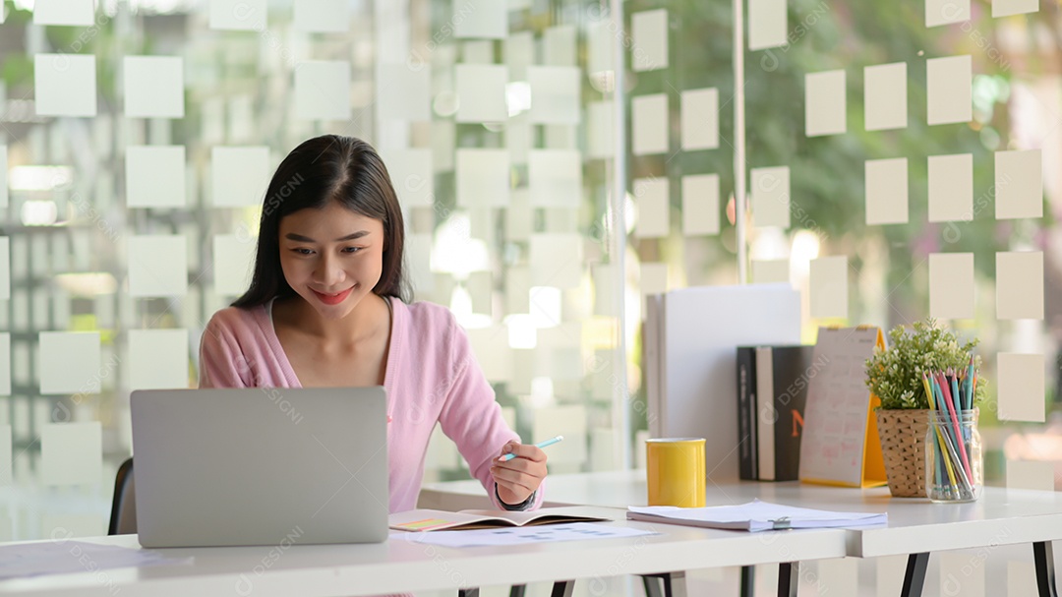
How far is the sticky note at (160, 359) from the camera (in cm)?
316.6
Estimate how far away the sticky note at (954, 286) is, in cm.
279.7
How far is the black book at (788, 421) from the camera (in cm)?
250.8
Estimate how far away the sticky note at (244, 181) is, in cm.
327.1
